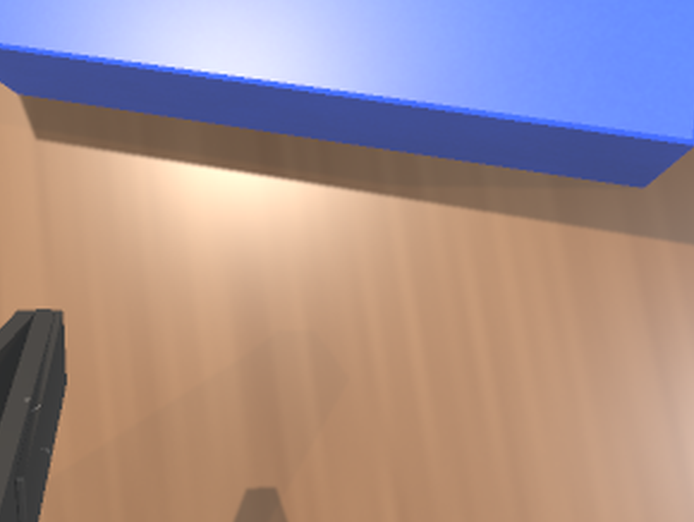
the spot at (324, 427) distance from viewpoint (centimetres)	15
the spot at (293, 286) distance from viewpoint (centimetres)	16
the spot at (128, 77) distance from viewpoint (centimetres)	14
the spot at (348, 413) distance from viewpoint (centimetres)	15
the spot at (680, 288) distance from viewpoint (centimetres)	15
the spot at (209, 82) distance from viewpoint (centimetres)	13
